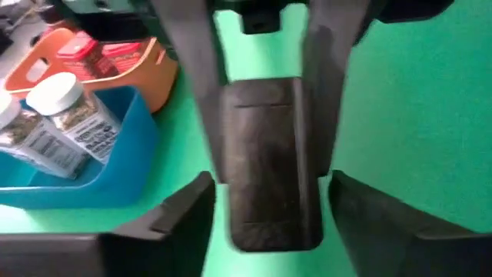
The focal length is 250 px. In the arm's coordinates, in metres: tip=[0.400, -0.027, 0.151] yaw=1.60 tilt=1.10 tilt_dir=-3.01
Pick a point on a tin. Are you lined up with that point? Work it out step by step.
Tin: pixel (268, 161)
Going straight down, the gripper lands at: (271, 183)
Offset right in the image ~ 0.004 m
Offset up in the image ~ -0.012 m (measured in the arm's xy plane; from this camera angle, the point appears above the landing spot)
Image right, in the arm's axes = (cos(yaw), sin(yaw)) = (cos(1.60), sin(1.60)) = (-0.029, 1.000)
Image up, in the arm's axes = (-sin(yaw), cos(yaw)) = (-1.000, -0.029)
Move = offset right * image right + offset up * image up = 0.004 * (-0.029, 1.000) + (-0.012) * (-1.000, -0.029) = (0.012, 0.004) m
Goal = tip + move = (0.400, -0.027) + (0.012, 0.004) = (0.412, -0.023) m
Length of the move = sqrt(0.012**2 + 0.004**2) = 0.013 m
Lined up (within 0.02 m)? 0.013 < 0.02, so yes
